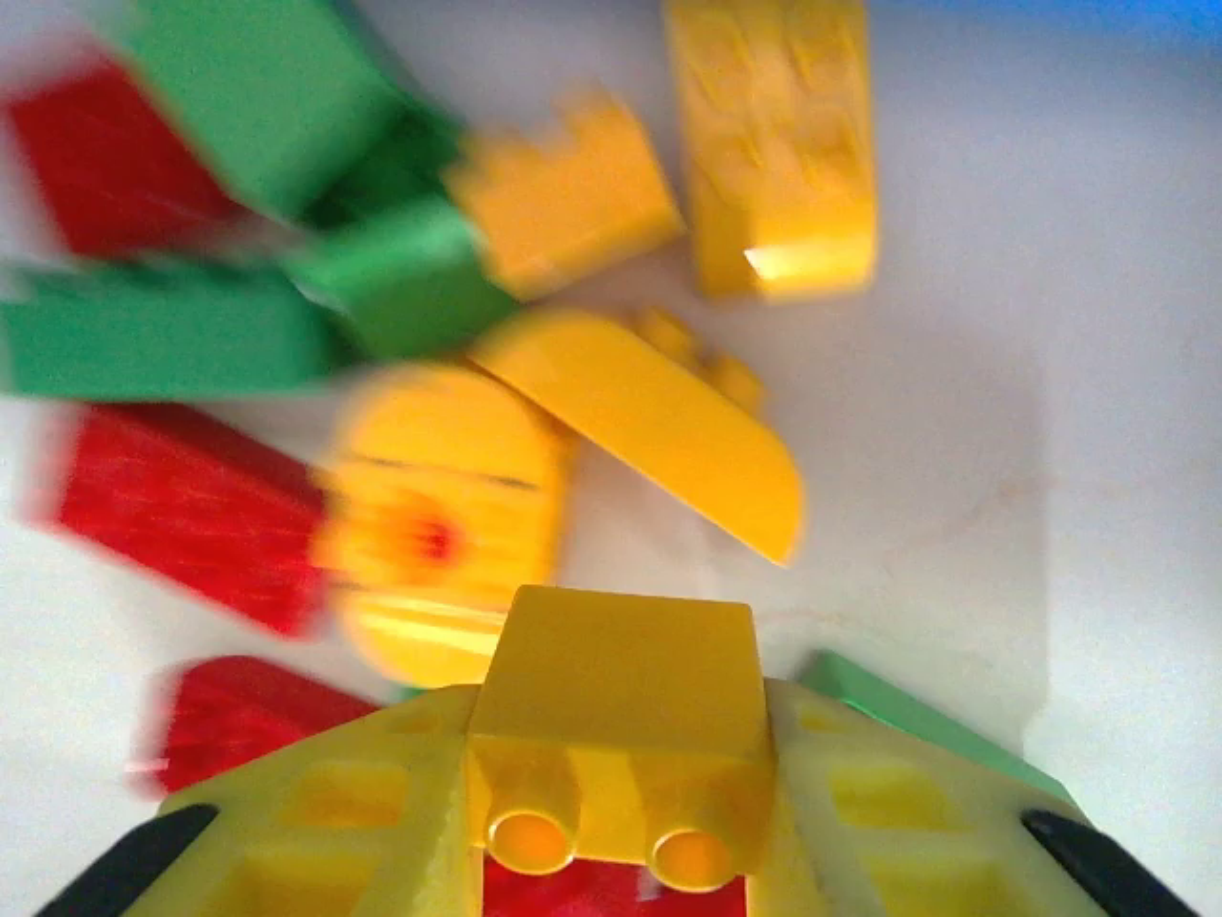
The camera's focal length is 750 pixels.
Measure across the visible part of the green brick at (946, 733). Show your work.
Real size ≈ 6.9 cm
Edges: (810, 665), (1068, 794)
Apparent size = √((1068 - 810)² + (794 - 665)²) = 288 px
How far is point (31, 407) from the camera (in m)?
0.174
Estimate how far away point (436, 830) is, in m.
0.060
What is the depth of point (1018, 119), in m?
0.141
